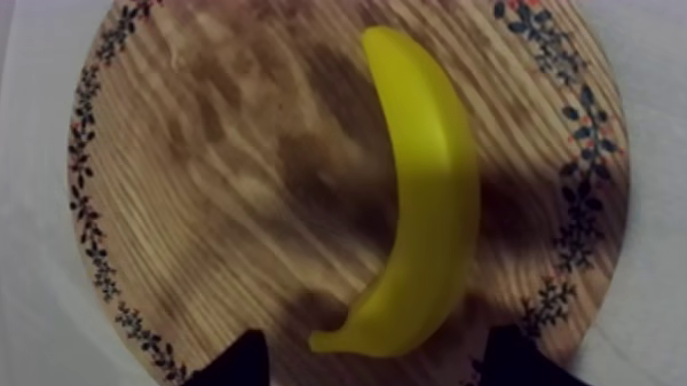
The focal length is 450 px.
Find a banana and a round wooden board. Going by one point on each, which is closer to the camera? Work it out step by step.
Banana: at (402, 308), depth ≈ 19.3 cm
Round wooden board: at (234, 199), depth ≈ 23.2 cm
Depths: 19.3 < 23.2
Closer: banana
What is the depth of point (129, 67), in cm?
23.5
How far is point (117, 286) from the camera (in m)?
0.27
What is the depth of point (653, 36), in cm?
16.4
